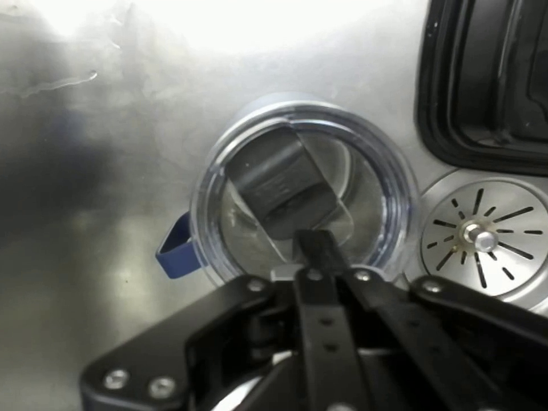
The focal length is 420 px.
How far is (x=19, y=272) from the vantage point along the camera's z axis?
0.211 meters

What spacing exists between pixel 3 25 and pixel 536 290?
369 millimetres

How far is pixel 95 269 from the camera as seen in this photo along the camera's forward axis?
0.293 metres

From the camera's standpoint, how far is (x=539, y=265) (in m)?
0.301

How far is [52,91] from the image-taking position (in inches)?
9.58

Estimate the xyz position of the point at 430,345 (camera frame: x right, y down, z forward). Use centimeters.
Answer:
(3.3, 3.0, 9.2)

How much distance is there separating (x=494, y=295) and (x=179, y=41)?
273mm

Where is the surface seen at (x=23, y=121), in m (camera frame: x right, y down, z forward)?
(-0.137, -0.046, 0.220)

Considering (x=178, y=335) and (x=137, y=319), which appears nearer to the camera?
(x=178, y=335)

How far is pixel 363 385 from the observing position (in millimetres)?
76

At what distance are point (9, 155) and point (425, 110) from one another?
0.780ft

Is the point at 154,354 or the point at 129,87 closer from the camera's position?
the point at 154,354

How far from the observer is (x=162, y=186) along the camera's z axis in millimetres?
284

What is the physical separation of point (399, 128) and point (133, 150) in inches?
6.81

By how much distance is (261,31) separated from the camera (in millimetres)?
253

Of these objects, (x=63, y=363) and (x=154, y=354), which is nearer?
(x=154, y=354)

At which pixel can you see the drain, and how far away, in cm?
[484,240], 29.4 cm

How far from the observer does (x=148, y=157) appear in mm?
277
